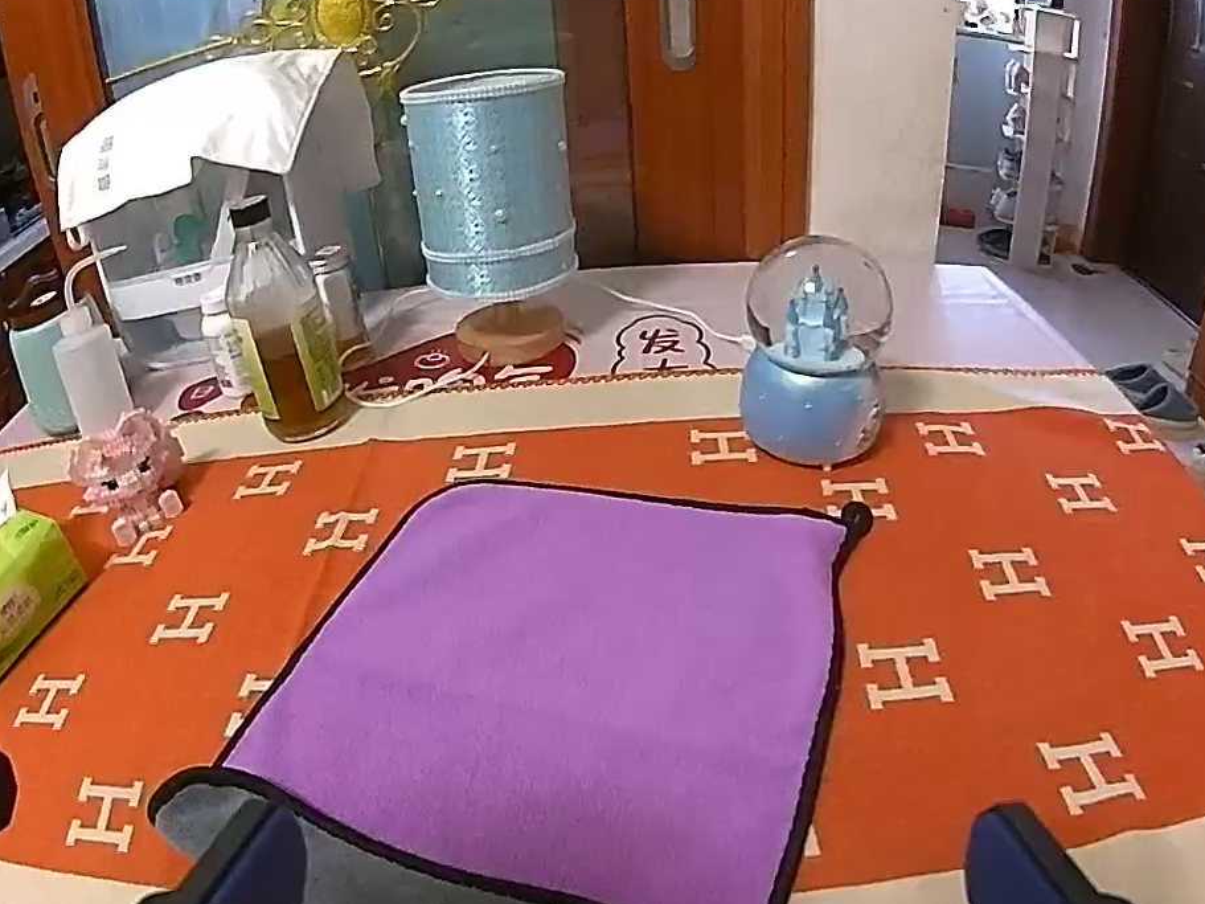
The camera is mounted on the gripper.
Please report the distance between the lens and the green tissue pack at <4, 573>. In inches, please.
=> 16.8 in.
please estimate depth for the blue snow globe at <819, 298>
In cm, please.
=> 49.9 cm.
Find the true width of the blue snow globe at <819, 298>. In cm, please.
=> 8.1 cm.
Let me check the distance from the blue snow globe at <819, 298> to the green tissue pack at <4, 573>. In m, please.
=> 0.580 m.
